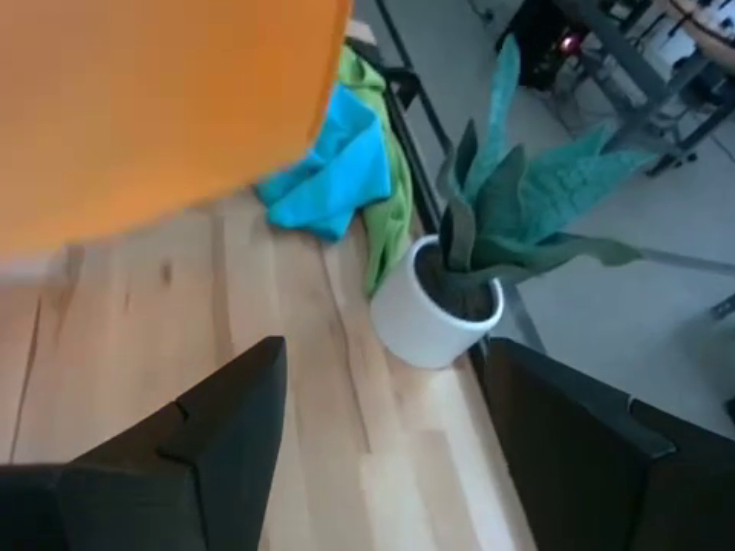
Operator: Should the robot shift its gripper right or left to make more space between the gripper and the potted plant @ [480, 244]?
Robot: Left.
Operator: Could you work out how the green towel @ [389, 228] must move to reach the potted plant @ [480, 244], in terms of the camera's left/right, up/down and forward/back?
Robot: 2.2 inches to the right, 0.9 inches down, 5.1 inches back.
